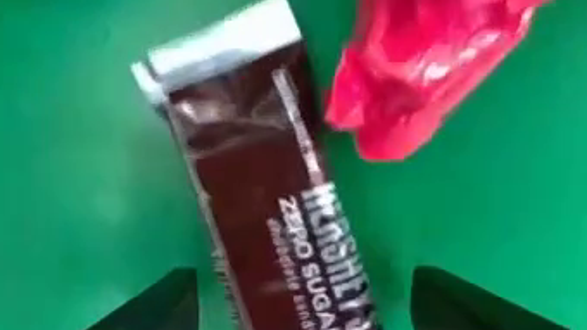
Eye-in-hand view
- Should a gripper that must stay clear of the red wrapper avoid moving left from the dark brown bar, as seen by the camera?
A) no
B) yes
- A) no
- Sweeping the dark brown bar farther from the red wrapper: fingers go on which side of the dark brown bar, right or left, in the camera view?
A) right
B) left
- A) right
